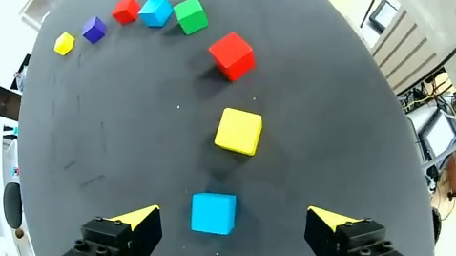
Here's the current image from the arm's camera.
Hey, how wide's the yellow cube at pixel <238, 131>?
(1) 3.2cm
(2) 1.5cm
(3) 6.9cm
1
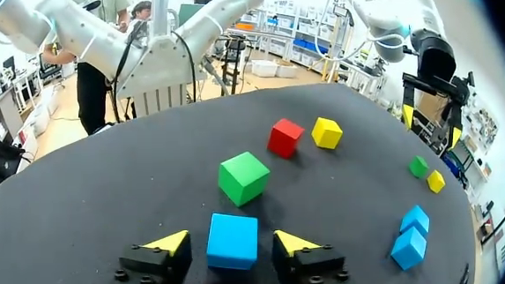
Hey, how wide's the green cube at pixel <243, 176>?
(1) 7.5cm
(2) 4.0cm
2
